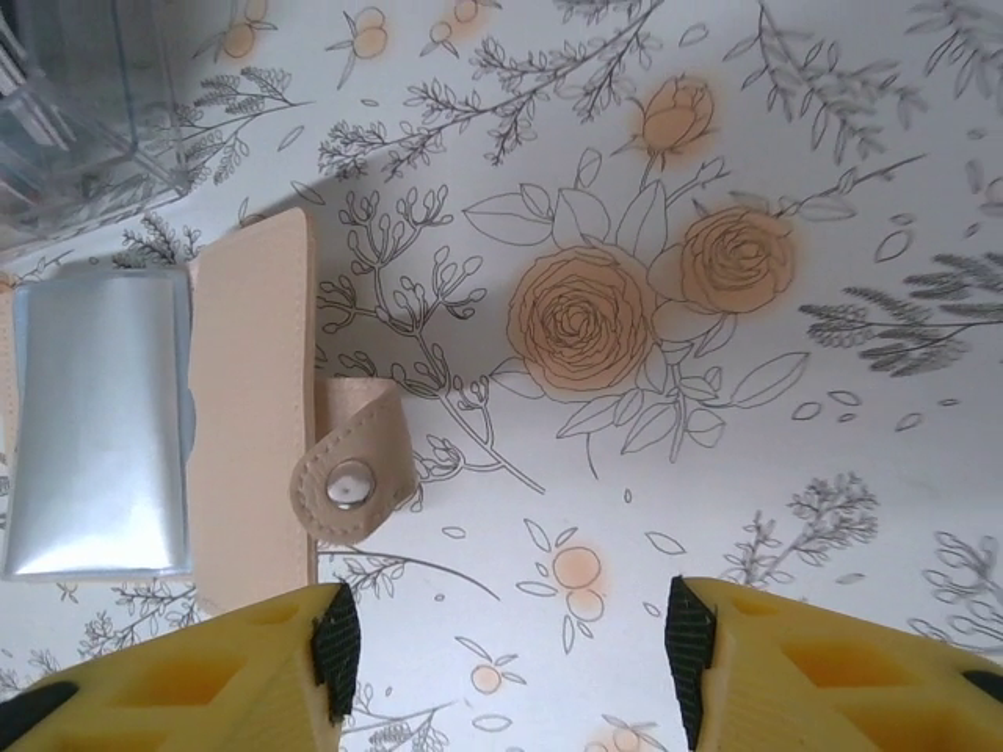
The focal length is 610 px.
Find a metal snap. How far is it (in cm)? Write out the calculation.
Location: (350, 481)
Endpoints: (328, 495), (371, 474)
Size in pixels = √((371 − 328)² + (495 − 474)²) = 48 px
True size ≈ 1.0 cm
Depth = focal length × true size / size in pixels = 610 × 1.0 / 48 = 12.7 cm
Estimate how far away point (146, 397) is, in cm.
20.3
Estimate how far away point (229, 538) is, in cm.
16.8
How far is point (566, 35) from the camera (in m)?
0.161
